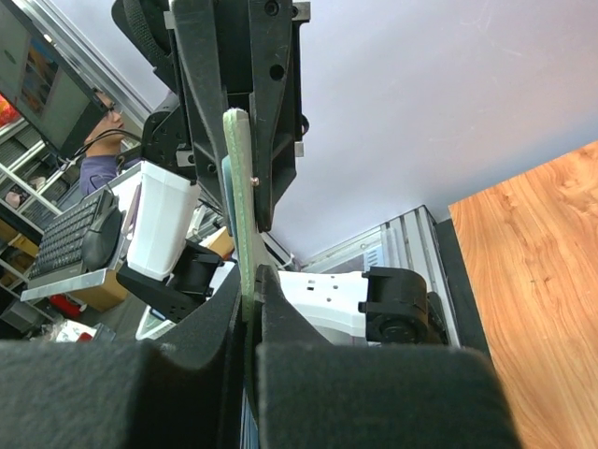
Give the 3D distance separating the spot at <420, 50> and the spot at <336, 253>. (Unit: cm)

approximately 40 cm

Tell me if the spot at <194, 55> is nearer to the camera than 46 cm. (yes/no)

yes

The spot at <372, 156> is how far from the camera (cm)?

approximately 70 cm

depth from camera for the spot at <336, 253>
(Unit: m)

approximately 0.82 m

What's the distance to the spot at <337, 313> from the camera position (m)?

approximately 0.46 m

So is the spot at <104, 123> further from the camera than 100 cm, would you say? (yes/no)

no

